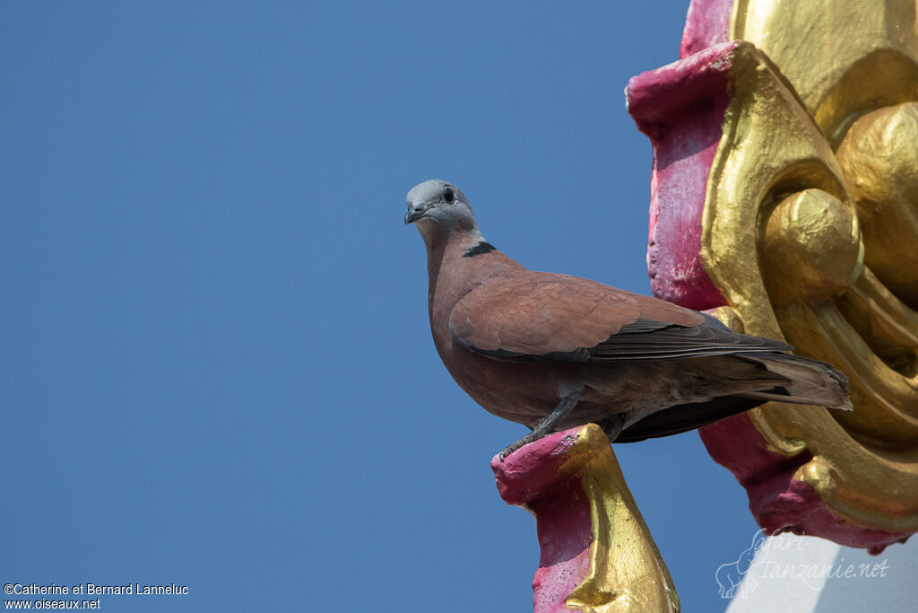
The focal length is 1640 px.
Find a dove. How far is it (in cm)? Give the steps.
Position in the image: (588, 345)
Edge pixels: (430, 290), (849, 407)
Apparent size = sqrt((849 - 430)**2 + (407 - 290)**2) = 435 px
Actual size ~ 18.5 cm
Distance from the camera = focal length * actual size / apparent size = 1640 * 18.5 / 435 = 69.7 cm
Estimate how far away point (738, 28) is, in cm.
81.4
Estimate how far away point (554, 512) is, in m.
0.670
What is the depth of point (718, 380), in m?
0.702
